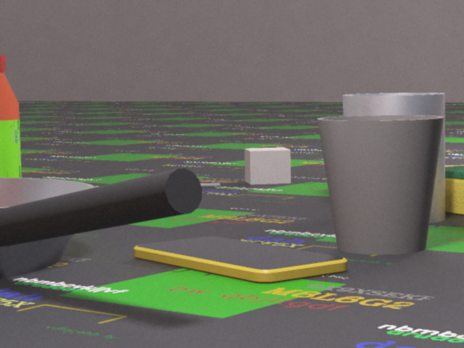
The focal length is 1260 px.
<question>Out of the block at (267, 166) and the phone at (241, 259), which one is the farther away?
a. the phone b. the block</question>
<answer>b</answer>
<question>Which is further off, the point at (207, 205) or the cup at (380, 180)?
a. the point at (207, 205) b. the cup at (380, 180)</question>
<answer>a</answer>
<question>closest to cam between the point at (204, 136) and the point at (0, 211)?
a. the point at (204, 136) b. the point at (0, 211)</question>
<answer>b</answer>
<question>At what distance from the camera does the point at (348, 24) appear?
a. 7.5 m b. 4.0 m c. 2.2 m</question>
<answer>b</answer>
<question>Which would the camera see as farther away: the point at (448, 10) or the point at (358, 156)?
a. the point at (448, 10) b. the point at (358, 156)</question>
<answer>a</answer>
